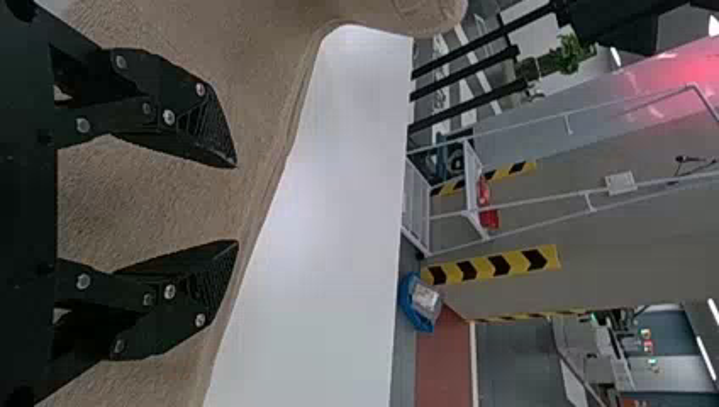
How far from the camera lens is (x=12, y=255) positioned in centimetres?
9.2

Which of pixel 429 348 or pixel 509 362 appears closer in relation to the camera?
pixel 429 348

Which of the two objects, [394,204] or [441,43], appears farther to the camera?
[441,43]

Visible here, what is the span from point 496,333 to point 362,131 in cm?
341.5

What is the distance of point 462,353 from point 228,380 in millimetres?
2682

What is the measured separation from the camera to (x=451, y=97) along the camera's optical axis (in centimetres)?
412.4

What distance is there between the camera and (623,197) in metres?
1.863

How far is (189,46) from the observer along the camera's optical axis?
0.913 feet

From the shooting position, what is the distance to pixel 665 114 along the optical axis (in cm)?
199.7

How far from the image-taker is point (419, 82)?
3309 mm

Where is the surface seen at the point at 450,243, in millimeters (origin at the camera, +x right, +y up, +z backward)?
(529, -257, -2288)

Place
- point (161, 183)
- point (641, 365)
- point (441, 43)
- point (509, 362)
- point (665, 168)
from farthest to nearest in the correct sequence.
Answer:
point (641, 365) → point (441, 43) → point (509, 362) → point (665, 168) → point (161, 183)

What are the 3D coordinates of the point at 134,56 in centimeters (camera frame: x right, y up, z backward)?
(-7.9, 5.0, -12.5)

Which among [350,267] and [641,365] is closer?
[350,267]

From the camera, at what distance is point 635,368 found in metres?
10.745

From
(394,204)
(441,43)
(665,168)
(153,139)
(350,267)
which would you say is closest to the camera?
(153,139)

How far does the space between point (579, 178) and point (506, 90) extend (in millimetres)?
647

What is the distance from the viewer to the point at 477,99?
7.143 feet

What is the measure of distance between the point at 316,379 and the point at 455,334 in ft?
8.313

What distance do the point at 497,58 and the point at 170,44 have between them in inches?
91.55

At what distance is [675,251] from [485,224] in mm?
867

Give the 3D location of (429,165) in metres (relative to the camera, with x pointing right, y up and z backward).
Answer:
(0.497, 0.280, -2.826)

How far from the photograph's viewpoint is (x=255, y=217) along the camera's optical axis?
0.958 ft
